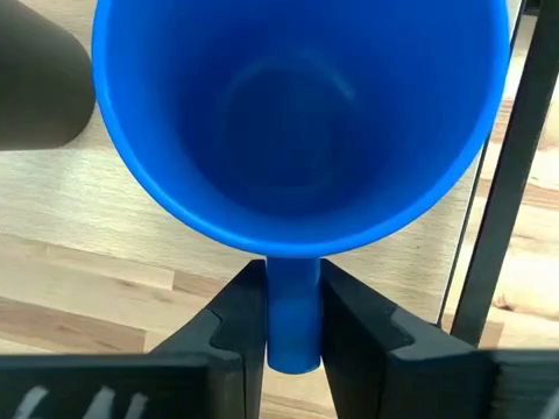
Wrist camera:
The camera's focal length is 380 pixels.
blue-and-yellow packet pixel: Not visible
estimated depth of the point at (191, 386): 3.6 centimeters
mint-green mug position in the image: No mint-green mug visible
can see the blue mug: Yes
